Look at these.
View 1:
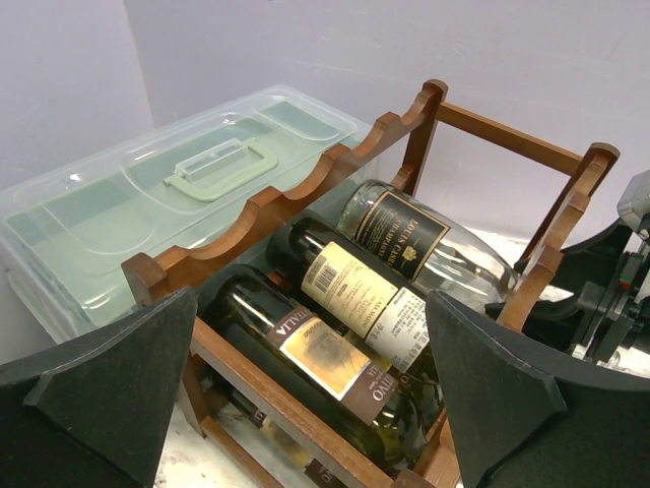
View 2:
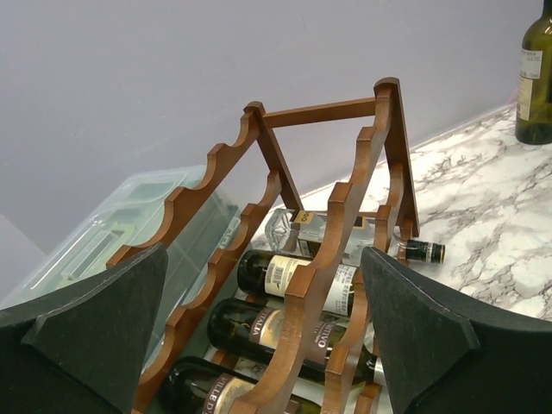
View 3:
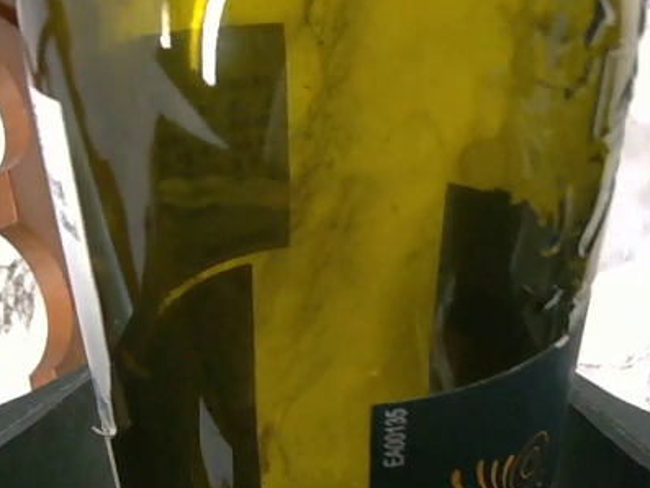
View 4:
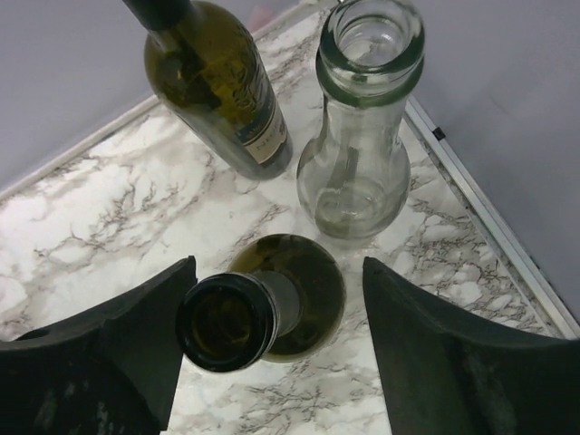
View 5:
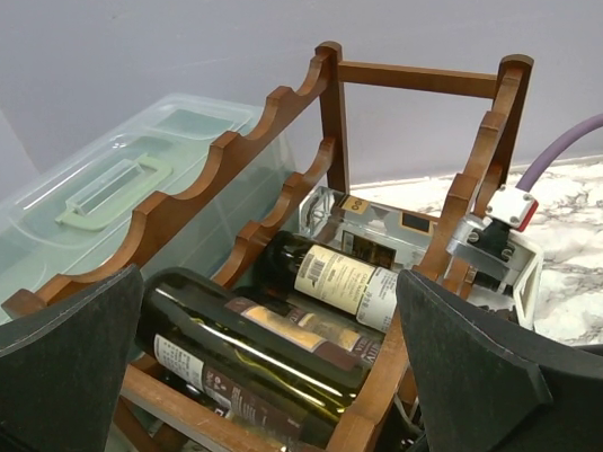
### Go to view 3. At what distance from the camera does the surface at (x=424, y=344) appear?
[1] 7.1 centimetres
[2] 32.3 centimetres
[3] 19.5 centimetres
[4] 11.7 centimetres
[1] 7.1 centimetres

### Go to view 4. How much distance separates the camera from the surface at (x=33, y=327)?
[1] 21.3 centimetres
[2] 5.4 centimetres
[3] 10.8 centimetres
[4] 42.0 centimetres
[4] 42.0 centimetres

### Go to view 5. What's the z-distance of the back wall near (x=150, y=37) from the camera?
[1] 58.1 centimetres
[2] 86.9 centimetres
[1] 58.1 centimetres

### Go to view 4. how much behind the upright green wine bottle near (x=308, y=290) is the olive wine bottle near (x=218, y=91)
3.2 centimetres.

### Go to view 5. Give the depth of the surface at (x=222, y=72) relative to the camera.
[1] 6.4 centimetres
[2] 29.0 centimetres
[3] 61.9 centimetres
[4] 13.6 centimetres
[3] 61.9 centimetres

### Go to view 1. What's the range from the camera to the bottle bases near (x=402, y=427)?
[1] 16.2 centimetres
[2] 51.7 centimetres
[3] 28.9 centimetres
[3] 28.9 centimetres

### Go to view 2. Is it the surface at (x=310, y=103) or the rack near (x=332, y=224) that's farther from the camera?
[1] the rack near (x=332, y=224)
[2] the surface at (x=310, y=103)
[2] the surface at (x=310, y=103)

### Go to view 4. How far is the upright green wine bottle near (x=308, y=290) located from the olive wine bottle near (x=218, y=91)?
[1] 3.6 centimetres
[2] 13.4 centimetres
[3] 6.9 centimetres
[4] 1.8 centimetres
[2] 13.4 centimetres

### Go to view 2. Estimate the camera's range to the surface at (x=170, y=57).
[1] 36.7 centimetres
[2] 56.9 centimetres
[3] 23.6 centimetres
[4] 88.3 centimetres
[2] 56.9 centimetres

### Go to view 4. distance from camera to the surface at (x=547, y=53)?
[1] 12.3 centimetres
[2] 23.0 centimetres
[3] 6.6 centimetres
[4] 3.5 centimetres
[2] 23.0 centimetres

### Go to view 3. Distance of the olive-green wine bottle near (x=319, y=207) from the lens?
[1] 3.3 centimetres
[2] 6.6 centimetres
[2] 6.6 centimetres

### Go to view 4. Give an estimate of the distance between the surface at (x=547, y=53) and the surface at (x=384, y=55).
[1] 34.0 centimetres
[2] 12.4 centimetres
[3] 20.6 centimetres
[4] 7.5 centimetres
[3] 20.6 centimetres

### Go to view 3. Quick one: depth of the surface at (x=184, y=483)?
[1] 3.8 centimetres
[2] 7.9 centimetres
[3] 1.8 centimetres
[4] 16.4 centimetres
[2] 7.9 centimetres

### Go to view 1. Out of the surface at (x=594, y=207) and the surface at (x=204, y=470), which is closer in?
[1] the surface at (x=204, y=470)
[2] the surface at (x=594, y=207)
[1] the surface at (x=204, y=470)

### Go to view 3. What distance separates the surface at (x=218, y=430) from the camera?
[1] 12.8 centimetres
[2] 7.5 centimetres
[2] 7.5 centimetres

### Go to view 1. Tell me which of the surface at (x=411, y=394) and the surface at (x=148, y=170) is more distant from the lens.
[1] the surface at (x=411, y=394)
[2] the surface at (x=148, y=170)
[2] the surface at (x=148, y=170)

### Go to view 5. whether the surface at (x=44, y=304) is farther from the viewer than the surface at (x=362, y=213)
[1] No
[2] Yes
[1] No

